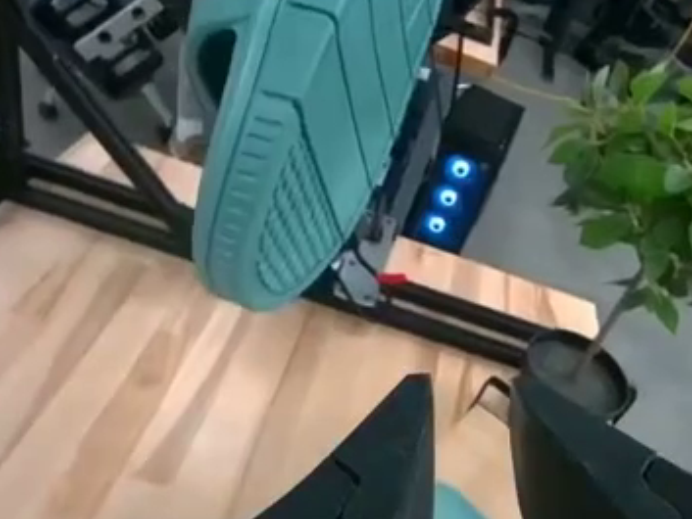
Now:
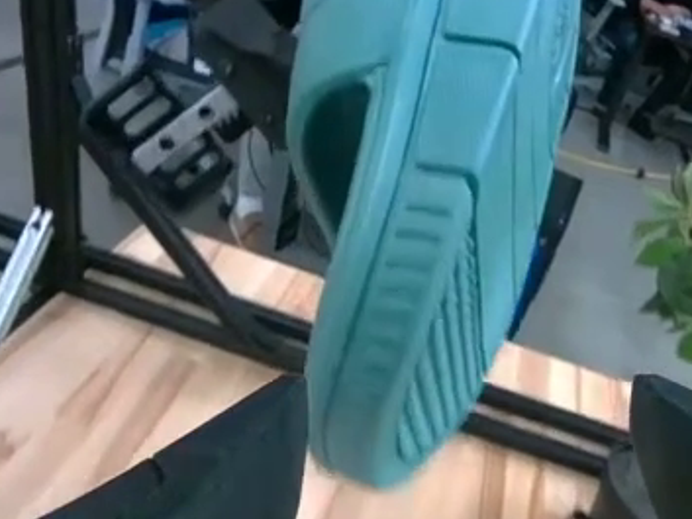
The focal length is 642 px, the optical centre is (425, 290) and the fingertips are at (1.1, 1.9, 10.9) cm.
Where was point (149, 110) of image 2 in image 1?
[89, 6]
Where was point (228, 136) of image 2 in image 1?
[158, 34]
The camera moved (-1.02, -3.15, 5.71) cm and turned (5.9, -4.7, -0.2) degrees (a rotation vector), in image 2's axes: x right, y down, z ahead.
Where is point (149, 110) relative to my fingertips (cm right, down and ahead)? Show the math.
Same point in image 1: (89, 6)
Lens distortion: too large to triangulate
Estimated depth ~ 25.7 cm
Right of the camera = (x - centre x) * depth / focal length = (149 - 425) * 25.7 / 642 = -11.0 cm
Down from the camera = (y - centre y) * depth / focal length = (110 - 290) * 25.7 / 642 = -7.2 cm
Offset = (right, down, depth) - fingertips = (-11.0, -7.2, 25.7) - (1.1, 1.9, 10.9) = (-12.1, -9.1, 14.8) cm
Between the fingers? no
